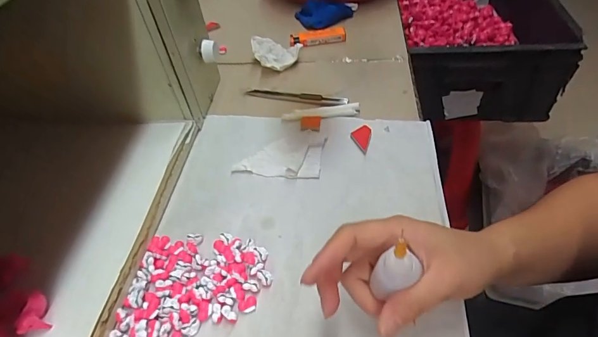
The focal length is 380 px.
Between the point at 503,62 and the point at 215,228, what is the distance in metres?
0.566

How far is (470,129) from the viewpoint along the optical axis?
840 millimetres

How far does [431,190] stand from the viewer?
356mm

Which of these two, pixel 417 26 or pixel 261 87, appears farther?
pixel 417 26

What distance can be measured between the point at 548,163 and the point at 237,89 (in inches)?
37.93

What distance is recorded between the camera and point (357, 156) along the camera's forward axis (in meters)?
0.390

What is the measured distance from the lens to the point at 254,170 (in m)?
0.387

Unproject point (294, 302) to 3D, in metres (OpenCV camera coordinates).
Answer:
(-0.004, 0.104, 0.291)

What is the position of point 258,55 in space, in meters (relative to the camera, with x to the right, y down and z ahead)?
(-0.055, -0.153, 0.508)

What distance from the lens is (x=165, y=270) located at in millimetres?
318

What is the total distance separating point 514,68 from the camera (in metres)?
0.648

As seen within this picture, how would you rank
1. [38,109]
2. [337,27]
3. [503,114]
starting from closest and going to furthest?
[38,109]
[337,27]
[503,114]

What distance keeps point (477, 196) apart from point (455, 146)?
190 millimetres

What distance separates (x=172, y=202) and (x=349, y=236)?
213 millimetres

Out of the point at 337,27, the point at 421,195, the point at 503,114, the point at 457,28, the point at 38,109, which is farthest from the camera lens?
the point at 457,28

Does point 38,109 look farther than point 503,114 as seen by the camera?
No

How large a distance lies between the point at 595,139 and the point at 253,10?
0.967m

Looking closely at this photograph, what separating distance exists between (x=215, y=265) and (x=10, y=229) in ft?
0.964

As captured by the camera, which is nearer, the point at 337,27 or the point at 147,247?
the point at 147,247

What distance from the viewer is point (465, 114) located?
73.8 cm

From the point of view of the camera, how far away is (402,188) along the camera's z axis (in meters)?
0.361

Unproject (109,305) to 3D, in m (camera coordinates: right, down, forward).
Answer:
(-0.145, 0.105, 0.288)

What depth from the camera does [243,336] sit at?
280mm
